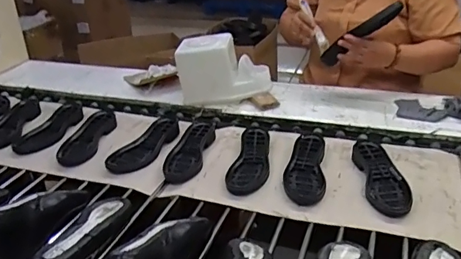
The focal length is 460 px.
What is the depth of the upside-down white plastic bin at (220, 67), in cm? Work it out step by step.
Edges: (176, 69), (269, 69)
True size ≈ 27.2 cm
Apparent size = 269 - 176 = 93 px
Distance from the camera = focal length × true size / apparent size = 460 × 27.2 / 93 = 134.5 cm
